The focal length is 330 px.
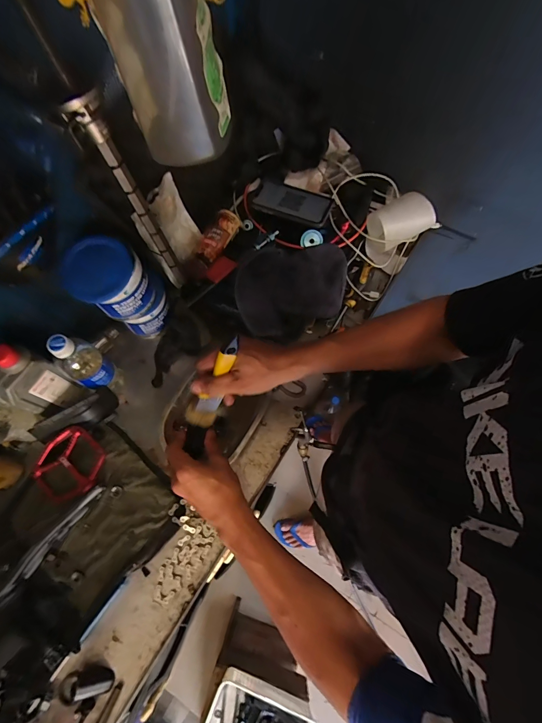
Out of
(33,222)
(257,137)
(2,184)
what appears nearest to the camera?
(2,184)

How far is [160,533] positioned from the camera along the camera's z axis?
51.6 cm

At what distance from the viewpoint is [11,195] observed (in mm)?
354

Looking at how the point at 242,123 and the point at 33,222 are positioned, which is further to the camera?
the point at 242,123

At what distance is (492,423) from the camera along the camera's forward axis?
23.5 cm

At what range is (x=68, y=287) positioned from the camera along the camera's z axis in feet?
1.521

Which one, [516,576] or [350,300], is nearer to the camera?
[516,576]

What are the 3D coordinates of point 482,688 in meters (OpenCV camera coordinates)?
(0.126, 0.195, 0.189)

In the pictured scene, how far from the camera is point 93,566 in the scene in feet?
1.628

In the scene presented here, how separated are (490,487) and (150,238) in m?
0.541

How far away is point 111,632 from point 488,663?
522 millimetres

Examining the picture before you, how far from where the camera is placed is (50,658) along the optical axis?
426 mm

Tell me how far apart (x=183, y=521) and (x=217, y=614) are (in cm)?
97.4

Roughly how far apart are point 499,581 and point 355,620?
8.88 inches

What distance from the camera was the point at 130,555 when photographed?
1.642 feet

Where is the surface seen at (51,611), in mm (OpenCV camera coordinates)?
(-324, 369, 462)

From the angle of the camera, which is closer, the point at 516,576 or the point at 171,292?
the point at 516,576

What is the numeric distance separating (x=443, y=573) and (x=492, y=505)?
0.062m

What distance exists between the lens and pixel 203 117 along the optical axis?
0.216m

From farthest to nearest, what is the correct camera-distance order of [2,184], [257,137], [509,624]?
[257,137]
[2,184]
[509,624]

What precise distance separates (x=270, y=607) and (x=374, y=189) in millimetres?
755

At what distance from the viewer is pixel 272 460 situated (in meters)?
0.566

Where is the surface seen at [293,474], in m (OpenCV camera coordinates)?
(0.092, 0.470, 1.351)
